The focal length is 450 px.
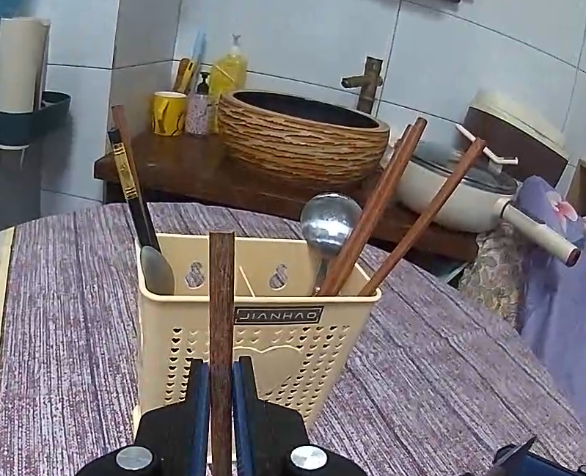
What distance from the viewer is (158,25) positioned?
991mm

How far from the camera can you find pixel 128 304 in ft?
1.448

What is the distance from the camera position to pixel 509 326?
58.7cm

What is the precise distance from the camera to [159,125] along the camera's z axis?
1.072 meters

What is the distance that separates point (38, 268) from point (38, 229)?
0.103 m

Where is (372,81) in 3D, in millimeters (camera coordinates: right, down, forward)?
(211, -398, 1093)

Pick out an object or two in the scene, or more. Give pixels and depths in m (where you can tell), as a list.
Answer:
- cream perforated utensil holder (257, 330): 0.246 m
- purple-clothed table (74, 352): 0.359 m
- brown wooden chopstick (221, 352)
- dark-handled spoon (140, 205): 0.245 m
- cream pan (460, 196)
- metal spoon (331, 220): 0.316 m

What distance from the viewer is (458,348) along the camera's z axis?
51.5 cm

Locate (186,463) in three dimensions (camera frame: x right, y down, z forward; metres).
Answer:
(-0.019, 0.042, 0.074)

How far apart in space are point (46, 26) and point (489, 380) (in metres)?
0.830

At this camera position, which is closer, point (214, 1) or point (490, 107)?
point (490, 107)

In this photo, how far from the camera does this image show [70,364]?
0.344 m

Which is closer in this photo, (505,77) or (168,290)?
(168,290)

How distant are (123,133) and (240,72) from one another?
0.978 meters

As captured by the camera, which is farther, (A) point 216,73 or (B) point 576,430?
(A) point 216,73

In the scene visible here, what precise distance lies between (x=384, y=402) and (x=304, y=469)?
361 mm

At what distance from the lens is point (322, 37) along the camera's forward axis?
1.138 m

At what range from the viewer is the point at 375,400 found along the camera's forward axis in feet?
1.324
